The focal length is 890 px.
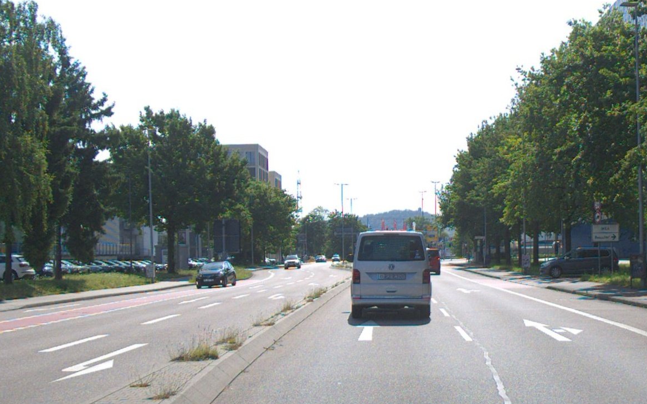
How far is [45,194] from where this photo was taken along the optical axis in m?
41.2

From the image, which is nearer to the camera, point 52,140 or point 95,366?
point 95,366

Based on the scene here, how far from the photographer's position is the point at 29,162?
130 ft

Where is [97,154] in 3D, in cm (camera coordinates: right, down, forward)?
(-1331, -268, 5489)

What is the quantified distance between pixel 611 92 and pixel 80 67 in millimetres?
32159

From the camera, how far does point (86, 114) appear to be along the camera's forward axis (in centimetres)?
5482

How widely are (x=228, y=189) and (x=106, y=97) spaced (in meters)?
24.7

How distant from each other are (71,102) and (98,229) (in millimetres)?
7363

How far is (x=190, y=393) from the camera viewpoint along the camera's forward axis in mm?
8533

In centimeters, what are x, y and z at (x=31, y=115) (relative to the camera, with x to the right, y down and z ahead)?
(-1315, -370, 4227)

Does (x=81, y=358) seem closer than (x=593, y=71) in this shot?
Yes

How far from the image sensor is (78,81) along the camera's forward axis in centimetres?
5515

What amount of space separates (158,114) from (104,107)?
25.4 m

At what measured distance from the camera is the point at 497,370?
11.2m

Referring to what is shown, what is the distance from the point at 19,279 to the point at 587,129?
28.8 m

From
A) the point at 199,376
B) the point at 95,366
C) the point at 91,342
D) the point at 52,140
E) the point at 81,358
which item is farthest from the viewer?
the point at 52,140

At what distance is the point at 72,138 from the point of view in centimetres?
4508

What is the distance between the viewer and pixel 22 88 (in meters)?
38.2

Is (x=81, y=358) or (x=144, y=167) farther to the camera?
(x=144, y=167)

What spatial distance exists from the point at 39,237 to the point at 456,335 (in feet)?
109

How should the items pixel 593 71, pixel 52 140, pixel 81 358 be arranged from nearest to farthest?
pixel 81 358, pixel 593 71, pixel 52 140

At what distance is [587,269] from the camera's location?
164 feet

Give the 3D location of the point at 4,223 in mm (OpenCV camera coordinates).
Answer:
(-13678, 929, 40166)
